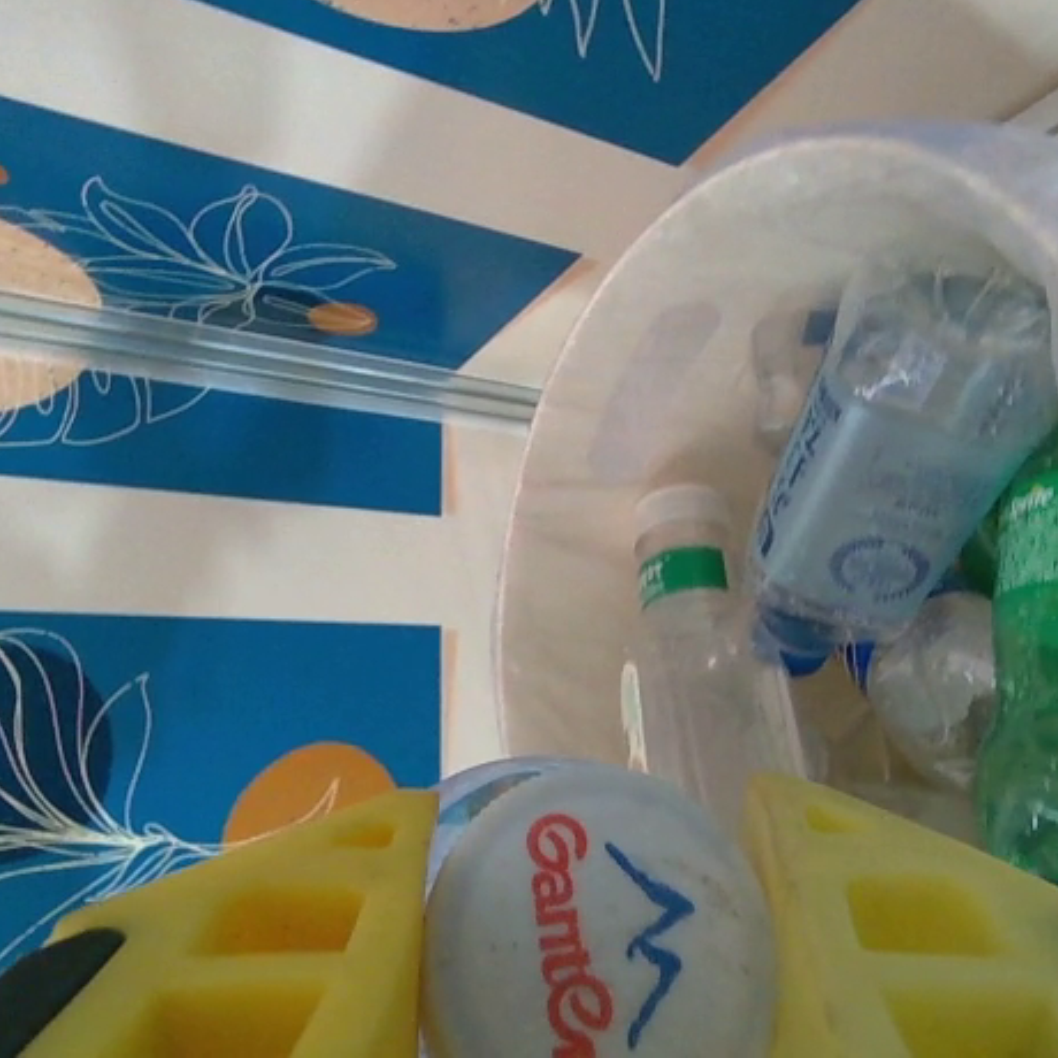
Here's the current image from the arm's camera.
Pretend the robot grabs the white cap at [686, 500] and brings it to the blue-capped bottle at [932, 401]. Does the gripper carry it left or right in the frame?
right
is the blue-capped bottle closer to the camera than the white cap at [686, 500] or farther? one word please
closer
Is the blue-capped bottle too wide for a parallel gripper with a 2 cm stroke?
yes
